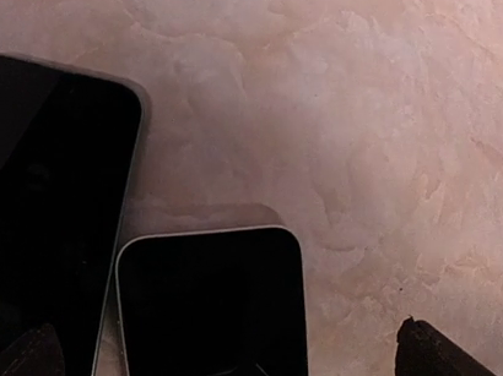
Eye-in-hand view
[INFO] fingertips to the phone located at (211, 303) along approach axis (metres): 0.050
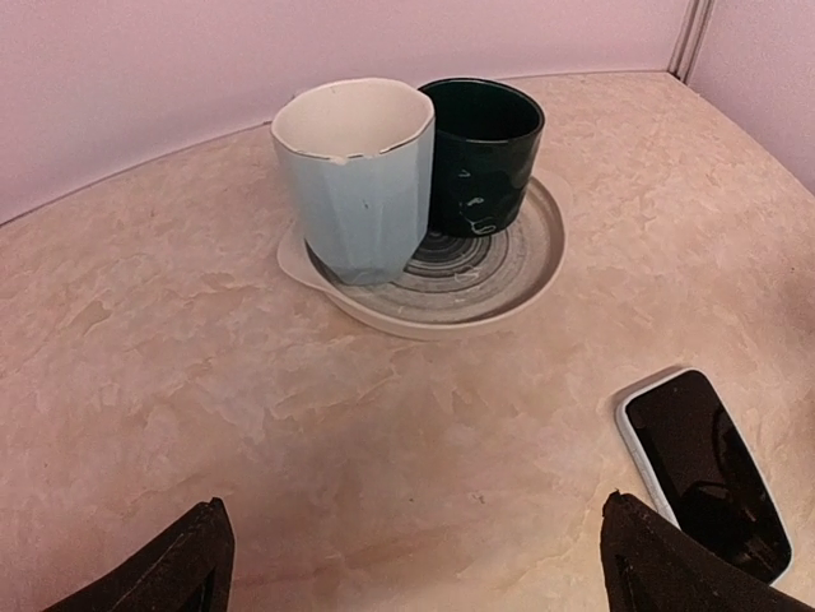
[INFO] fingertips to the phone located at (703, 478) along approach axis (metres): 0.079
